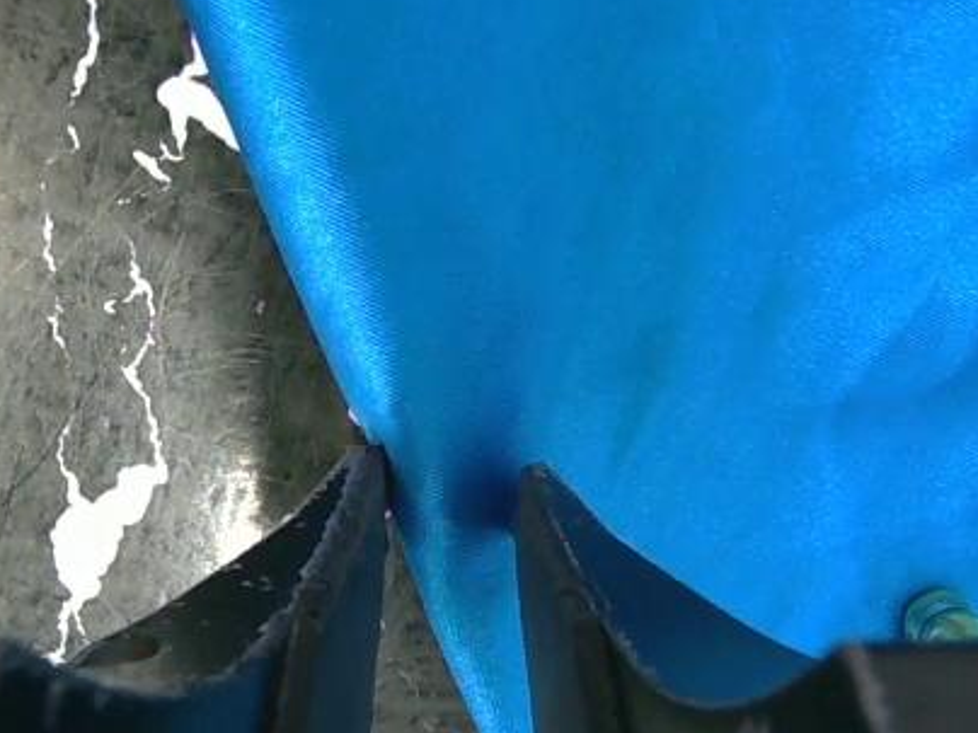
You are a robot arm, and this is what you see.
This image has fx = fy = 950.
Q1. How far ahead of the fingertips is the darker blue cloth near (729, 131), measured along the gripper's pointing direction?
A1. Estimated 33 mm.

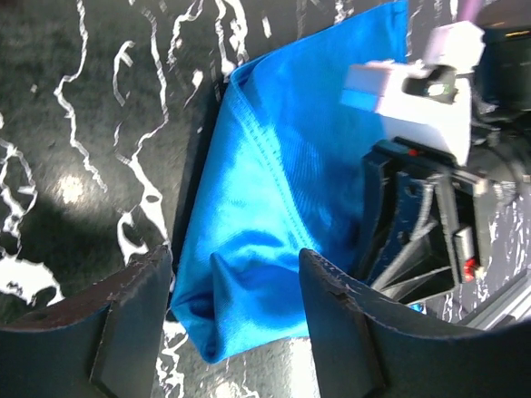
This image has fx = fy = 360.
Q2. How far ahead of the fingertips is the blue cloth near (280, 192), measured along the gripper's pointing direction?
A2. Estimated 57 mm.

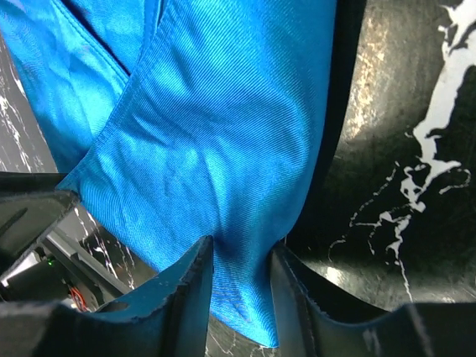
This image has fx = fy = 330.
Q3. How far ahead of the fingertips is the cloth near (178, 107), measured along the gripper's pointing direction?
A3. Estimated 36 mm.

